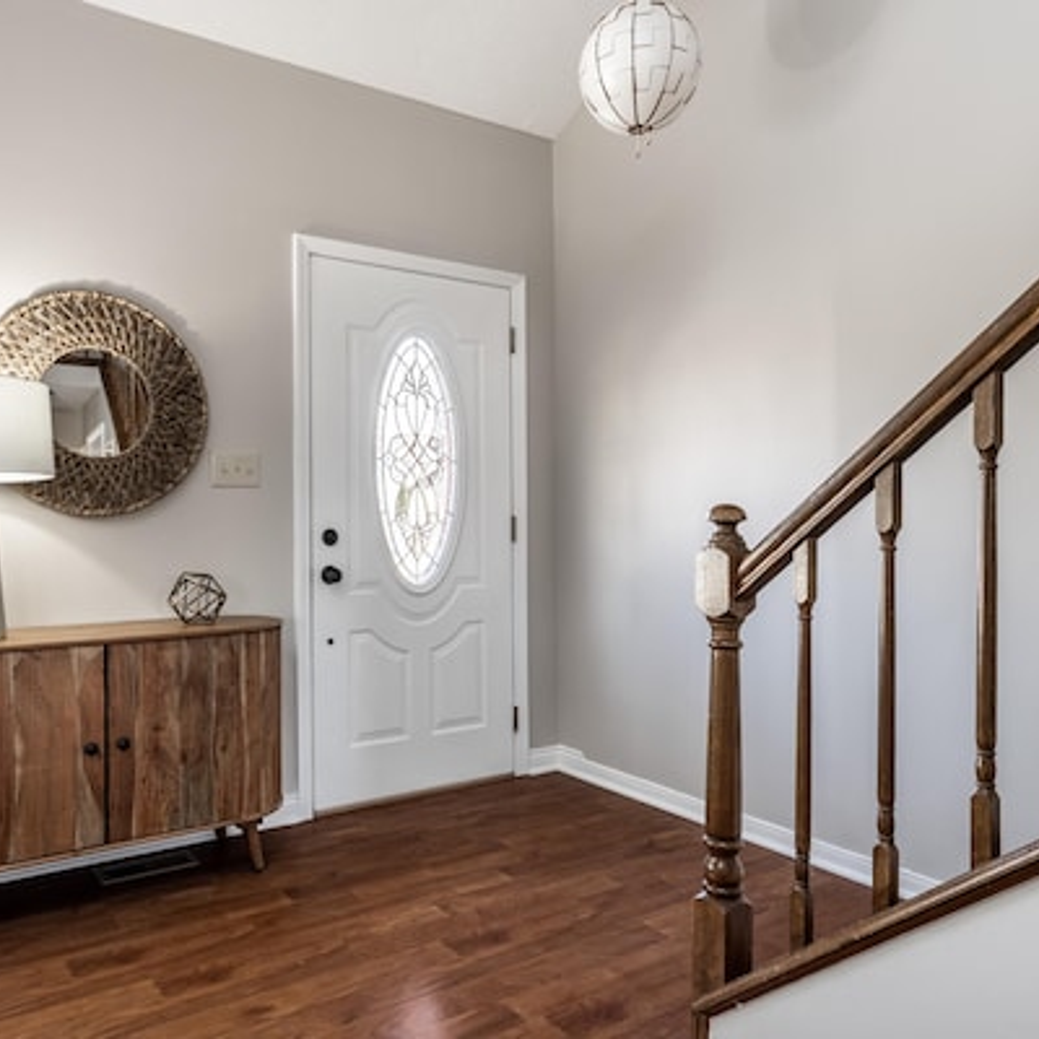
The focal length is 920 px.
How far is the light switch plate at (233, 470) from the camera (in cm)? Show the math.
Opposite edges: (212, 470), (261, 470)
Physical size ≈ 17.5 cm
Size in the image = 261 - 212 = 49 px
Distance from the camera = focal length * physical size / size in the image = 920 * 17.5 / 49 = 328.6 cm
